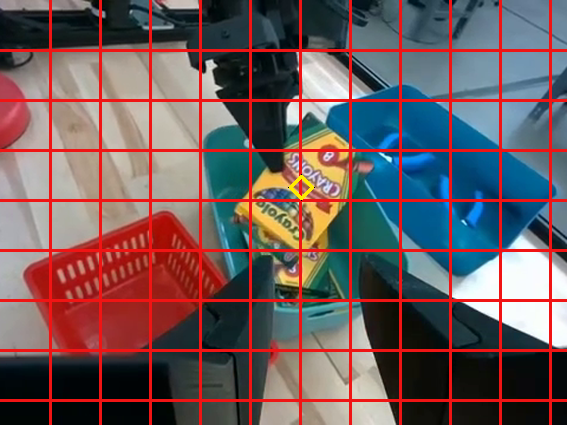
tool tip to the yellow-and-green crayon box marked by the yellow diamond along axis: 21.5cm
